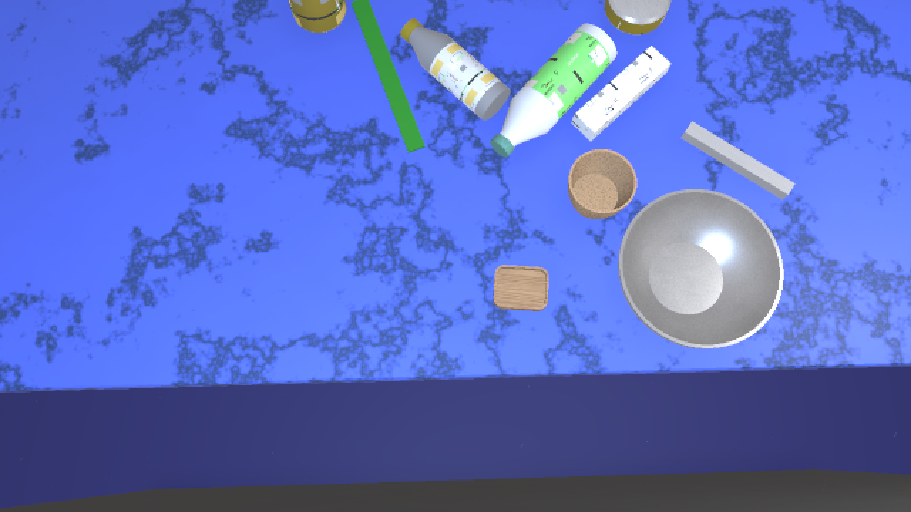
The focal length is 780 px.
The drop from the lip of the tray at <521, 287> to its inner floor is 0.8 centimeters.
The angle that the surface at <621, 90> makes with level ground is 0 degrees.
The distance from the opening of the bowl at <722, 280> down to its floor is 6.2 centimeters.
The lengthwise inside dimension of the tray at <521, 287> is 6.1 centimeters.
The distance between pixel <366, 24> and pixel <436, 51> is 12.7 centimeters.
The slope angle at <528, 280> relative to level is 0 degrees.
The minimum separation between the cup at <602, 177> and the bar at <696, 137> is 10.5 centimeters.
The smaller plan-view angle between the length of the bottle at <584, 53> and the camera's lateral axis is 49 degrees.
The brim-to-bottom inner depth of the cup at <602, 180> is 5.5 centimeters.
